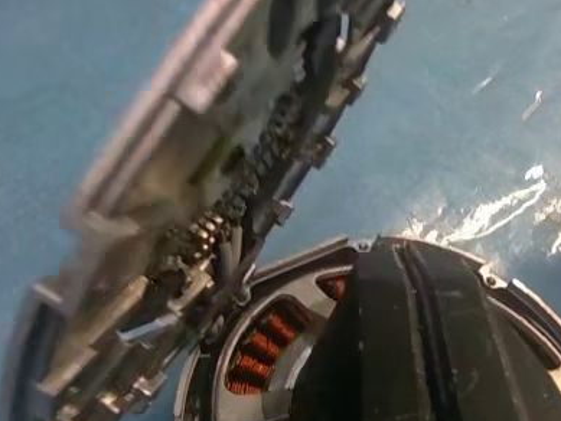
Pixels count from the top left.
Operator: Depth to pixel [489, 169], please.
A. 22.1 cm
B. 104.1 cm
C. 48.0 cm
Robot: A
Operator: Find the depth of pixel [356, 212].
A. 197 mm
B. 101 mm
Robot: A
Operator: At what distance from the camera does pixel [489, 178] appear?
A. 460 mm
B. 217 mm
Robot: B
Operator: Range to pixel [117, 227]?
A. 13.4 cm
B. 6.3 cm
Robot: B
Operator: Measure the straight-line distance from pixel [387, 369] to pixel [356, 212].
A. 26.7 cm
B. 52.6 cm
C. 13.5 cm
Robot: C
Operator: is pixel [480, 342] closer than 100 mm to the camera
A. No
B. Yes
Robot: B
